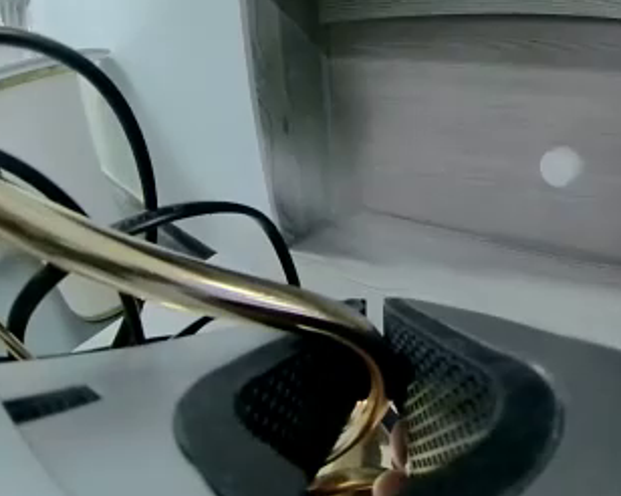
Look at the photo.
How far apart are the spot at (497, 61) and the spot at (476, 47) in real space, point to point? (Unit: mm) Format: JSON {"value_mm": 27}
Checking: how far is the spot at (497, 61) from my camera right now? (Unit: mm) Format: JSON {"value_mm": 234}
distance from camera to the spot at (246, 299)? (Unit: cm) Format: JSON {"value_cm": 8.6}
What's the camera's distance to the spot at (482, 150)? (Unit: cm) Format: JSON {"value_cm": 30.3}
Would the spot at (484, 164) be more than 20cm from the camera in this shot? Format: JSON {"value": true}
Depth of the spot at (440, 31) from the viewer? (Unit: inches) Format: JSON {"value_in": 9.8}
